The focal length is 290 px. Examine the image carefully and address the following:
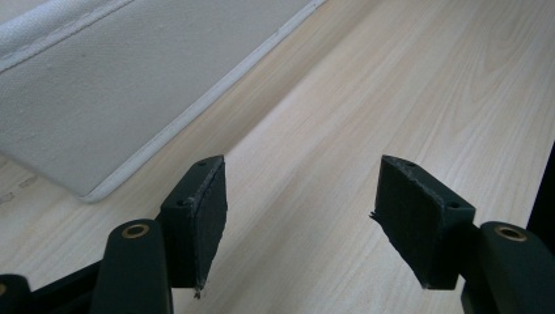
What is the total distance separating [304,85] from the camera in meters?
0.221

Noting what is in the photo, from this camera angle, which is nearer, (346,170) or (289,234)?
(289,234)

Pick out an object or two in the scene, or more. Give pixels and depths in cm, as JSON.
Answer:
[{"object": "long white bin", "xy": [98, 84], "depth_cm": 12.0}]

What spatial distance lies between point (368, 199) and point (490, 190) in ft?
0.302

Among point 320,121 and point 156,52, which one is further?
point 320,121

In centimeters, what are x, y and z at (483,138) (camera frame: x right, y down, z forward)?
(16.0, -1.5, 21.9)

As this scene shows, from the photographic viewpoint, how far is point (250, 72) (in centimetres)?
22.0

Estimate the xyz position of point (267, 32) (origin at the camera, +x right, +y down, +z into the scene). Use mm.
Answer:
(-8, -95, 215)

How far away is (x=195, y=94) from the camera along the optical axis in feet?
0.613

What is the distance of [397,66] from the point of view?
24.1 cm

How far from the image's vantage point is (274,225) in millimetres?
174

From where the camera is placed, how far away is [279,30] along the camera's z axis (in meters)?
0.229

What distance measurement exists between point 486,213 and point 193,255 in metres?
0.205

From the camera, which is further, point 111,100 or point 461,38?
point 461,38

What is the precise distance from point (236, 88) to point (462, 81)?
19.2 centimetres

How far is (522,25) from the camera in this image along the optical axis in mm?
284

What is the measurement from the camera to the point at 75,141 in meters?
0.129

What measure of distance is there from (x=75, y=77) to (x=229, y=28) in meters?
0.092
